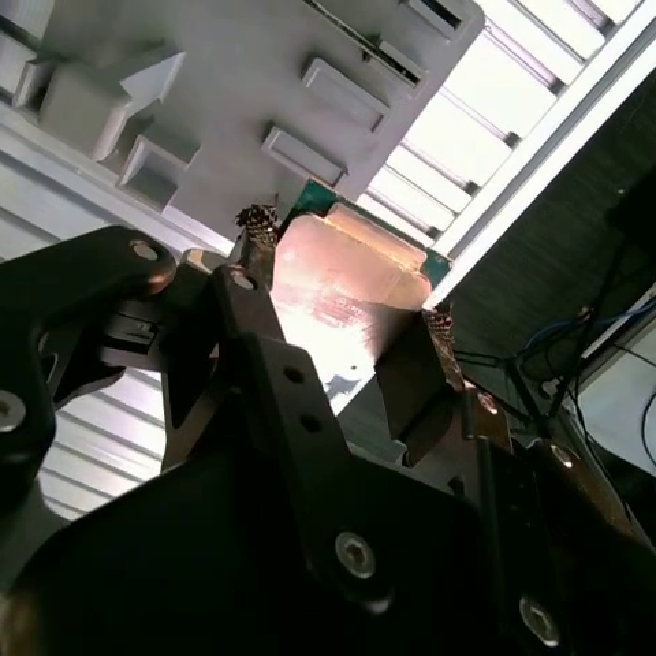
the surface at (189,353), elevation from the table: 11.1 inches
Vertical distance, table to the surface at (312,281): 9.6 inches
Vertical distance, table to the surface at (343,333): 9.6 inches
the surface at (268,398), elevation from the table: 12.1 inches
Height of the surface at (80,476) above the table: 0.0 inches
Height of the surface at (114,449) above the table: 0.0 inches
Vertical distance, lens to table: 14.6 inches
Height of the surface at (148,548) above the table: 13.1 inches
